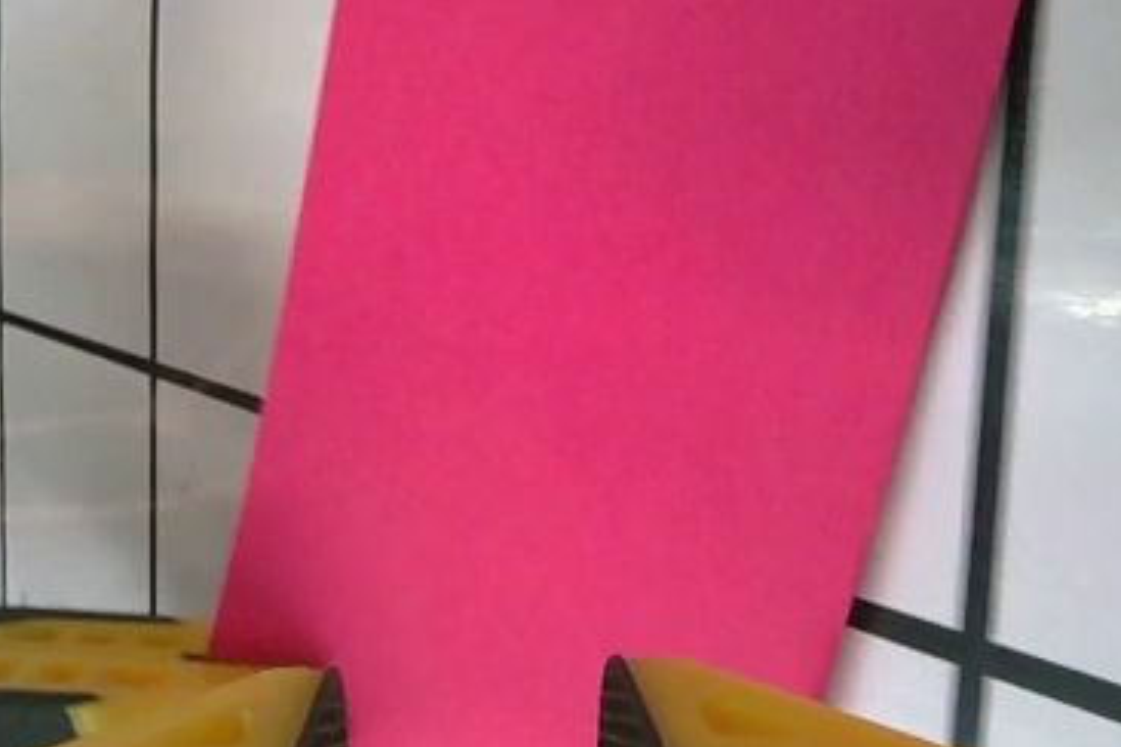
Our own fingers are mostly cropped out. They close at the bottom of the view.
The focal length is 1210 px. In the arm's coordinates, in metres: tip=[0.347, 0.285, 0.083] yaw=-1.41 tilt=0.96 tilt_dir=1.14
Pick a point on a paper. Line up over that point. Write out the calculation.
Paper: pixel (699, 148)
Where the gripper would land: (944, 577)
Offset right in the picture ≈ -0.031 m
Offset up in the picture ≈ 0.052 m
Picture right, in the arm's axes = (cos(yaw), sin(yaw)) = (cos(-1.41), sin(-1.41)) = (0.160, -0.987)
Picture up, in the arm's axes = (-sin(yaw), cos(yaw)) = (0.987, 0.160)
Move = offset right * picture right + offset up * picture up = -0.031 * (0.160, -0.987) + 0.052 * (0.987, 0.160) = (0.046, 0.039) m
Goal = tip + move = (0.347, 0.285) + (0.046, 0.039) = (0.393, 0.324) m
Length of the move = sqrt(0.046^2 + 0.039^2) = 0.060 m
Already lined up (within 0.02 m)? 0.060 >= 0.02, so no
